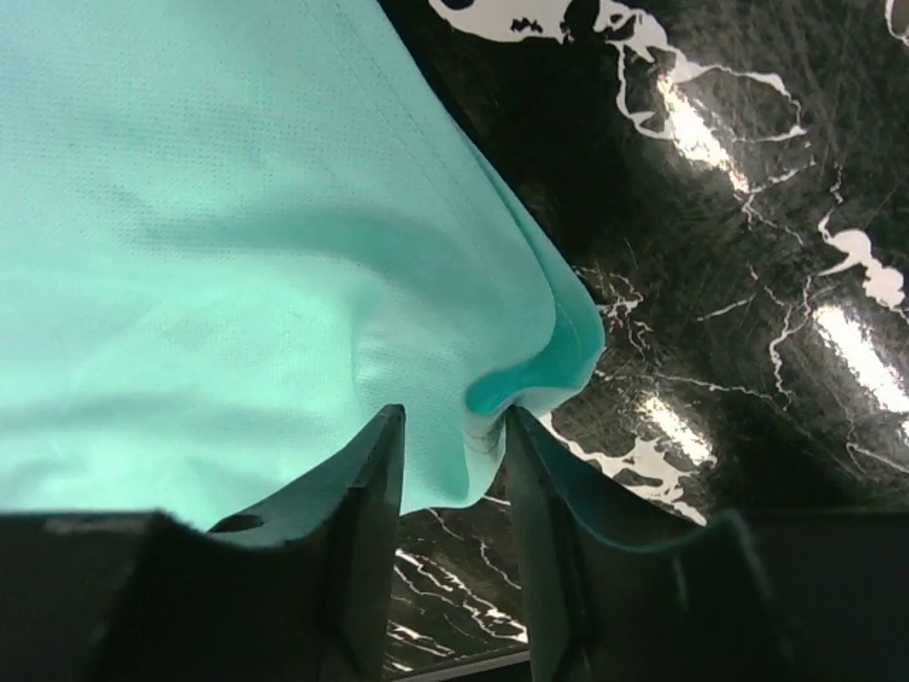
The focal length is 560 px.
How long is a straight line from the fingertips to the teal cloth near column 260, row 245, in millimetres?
73
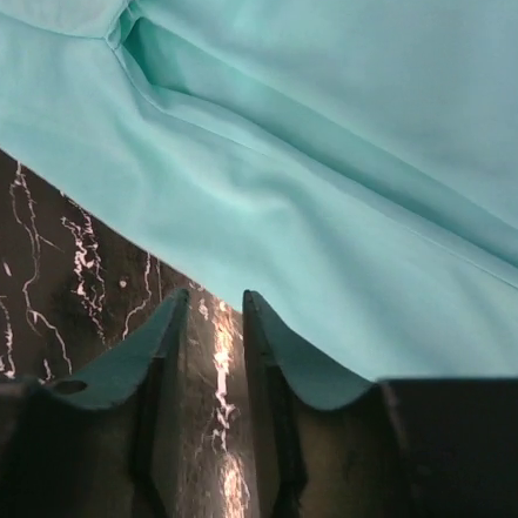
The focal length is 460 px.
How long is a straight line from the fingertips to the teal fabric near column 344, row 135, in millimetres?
135
